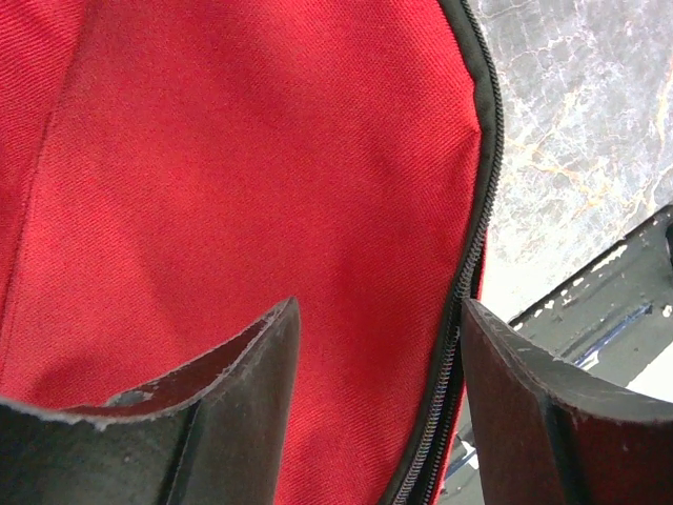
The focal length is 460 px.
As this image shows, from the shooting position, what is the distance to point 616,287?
345mm

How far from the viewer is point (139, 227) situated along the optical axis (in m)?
0.199

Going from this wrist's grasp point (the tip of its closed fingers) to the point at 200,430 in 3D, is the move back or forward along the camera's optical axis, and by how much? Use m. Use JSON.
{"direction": "back", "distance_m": 0.080}

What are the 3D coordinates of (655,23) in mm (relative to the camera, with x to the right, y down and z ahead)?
(257, -185, 338)

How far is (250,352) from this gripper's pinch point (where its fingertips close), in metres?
0.059

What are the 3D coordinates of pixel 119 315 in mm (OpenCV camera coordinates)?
(-90, 26, 200)

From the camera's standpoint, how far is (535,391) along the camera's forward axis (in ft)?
0.240

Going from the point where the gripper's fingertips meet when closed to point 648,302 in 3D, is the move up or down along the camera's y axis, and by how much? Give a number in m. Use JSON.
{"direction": "down", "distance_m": 0.024}

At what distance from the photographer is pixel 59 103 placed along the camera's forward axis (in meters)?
0.184

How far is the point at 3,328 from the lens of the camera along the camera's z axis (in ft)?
0.600

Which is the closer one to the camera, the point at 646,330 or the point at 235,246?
the point at 235,246

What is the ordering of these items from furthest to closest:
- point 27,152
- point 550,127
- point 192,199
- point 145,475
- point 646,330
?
point 646,330
point 550,127
point 192,199
point 27,152
point 145,475

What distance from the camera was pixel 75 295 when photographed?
193 mm

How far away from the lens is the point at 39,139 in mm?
184

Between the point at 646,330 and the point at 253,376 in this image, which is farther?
the point at 646,330

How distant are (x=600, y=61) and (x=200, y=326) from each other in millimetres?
329

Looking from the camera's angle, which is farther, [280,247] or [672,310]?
[672,310]

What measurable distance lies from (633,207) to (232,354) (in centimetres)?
36.5

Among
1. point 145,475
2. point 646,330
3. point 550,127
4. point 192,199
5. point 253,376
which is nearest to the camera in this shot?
point 145,475

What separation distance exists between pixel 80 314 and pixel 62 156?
6.3 centimetres

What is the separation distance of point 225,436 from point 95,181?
5.85 inches

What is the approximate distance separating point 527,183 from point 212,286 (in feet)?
0.707

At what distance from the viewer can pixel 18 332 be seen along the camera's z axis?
186 millimetres

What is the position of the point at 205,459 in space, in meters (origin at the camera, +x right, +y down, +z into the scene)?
(-0.020, 0.031, 0.071)

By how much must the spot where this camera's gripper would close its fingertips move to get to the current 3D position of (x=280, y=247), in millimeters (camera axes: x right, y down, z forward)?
(-41, -21, 74)

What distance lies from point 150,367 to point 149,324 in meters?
0.019

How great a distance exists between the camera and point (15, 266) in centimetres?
18.4
